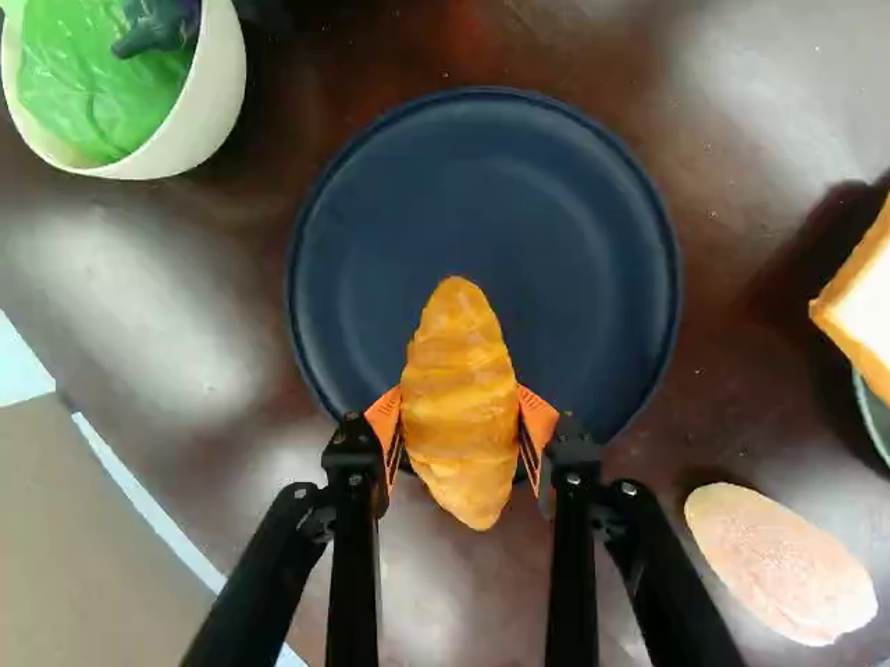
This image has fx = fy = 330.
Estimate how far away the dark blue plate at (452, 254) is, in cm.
21.5
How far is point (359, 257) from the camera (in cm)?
23.3
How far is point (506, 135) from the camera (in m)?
0.206
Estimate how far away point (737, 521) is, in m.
0.187
